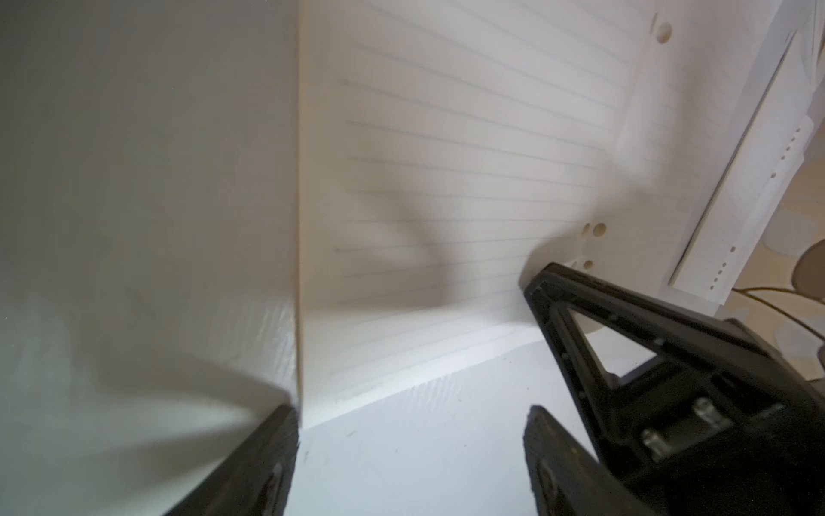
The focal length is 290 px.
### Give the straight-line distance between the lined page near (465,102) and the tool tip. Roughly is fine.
97 millimeters

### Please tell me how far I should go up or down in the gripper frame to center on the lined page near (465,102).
up 88 millimeters

